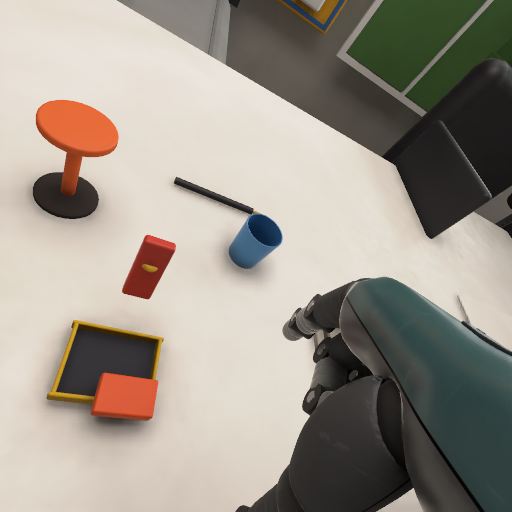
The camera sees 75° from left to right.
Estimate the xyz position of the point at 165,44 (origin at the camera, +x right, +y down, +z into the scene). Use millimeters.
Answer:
(-209, -488, 766)

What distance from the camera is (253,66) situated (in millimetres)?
2480

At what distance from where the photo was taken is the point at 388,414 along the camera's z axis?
85 mm

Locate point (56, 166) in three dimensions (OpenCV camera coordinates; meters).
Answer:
(-0.260, -0.117, 0.433)

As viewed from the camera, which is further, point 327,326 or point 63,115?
point 63,115

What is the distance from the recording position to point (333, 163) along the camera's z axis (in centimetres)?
88.4

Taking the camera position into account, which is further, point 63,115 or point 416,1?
point 416,1

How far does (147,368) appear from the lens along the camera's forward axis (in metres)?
0.35

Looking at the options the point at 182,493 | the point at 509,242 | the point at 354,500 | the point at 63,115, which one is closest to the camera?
the point at 354,500

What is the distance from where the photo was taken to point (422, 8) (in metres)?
2.03

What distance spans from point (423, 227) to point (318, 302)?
91.3cm

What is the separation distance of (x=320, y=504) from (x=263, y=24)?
2.73 meters

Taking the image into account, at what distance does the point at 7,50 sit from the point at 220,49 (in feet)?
2.92

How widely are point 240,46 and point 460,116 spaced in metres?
1.80

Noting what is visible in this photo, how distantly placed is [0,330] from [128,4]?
44.84 inches

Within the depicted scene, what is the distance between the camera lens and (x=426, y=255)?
86.9cm

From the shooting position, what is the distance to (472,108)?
3.614ft

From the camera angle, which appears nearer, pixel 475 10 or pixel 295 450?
pixel 295 450

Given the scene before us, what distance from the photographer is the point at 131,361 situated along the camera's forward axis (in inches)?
13.54

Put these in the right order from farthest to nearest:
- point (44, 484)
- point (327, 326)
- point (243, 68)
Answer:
point (243, 68) → point (44, 484) → point (327, 326)

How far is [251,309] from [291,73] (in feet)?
8.32

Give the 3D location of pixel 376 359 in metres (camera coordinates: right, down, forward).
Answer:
(0.036, 0.031, 0.100)

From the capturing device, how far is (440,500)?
2.56 inches
